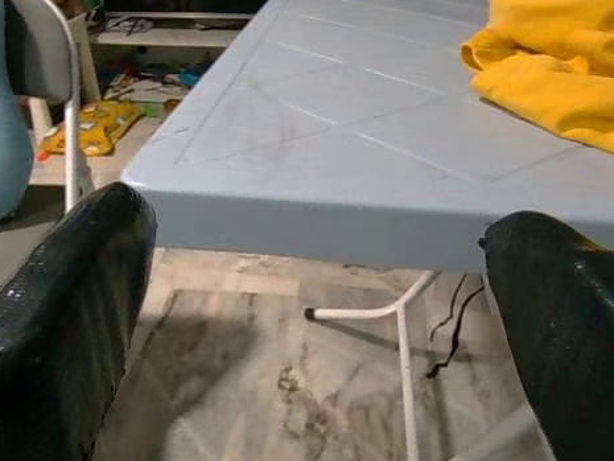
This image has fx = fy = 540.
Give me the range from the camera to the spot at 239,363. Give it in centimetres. Roughly 112.9 centimetres.
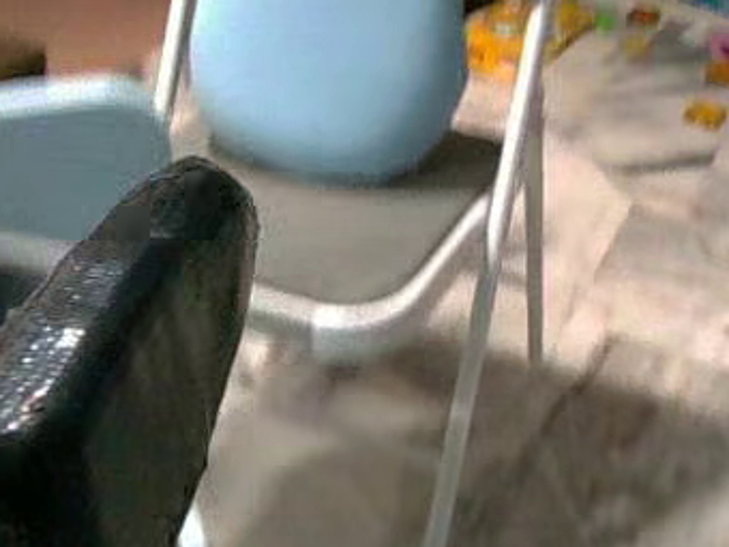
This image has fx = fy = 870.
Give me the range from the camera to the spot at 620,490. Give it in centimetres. Roughly 104.4 centimetres.
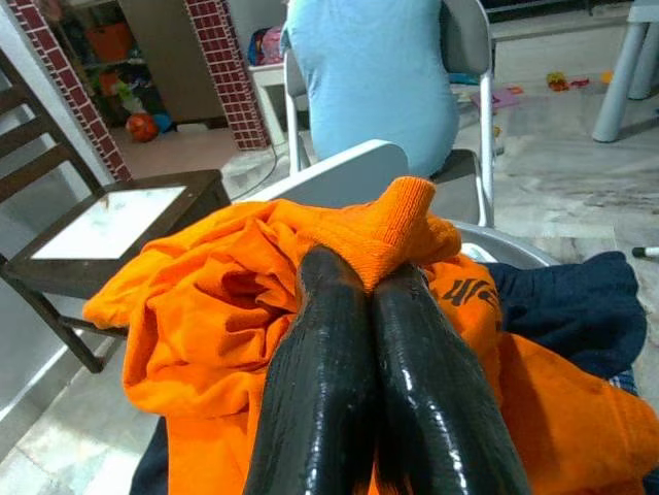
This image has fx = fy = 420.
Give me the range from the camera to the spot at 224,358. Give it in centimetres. Roughly 19.9 centimetres.
